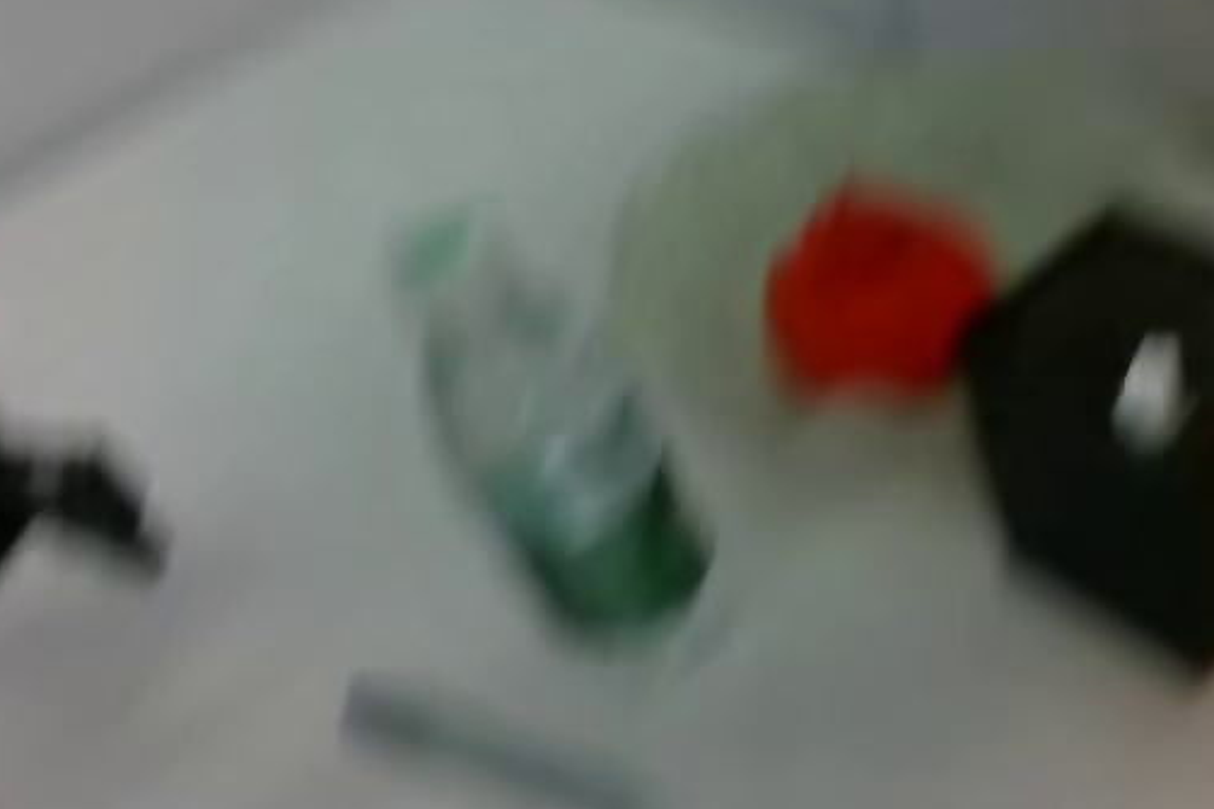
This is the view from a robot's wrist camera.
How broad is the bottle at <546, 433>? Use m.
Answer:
0.054 meters
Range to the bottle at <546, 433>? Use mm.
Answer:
399 millimeters
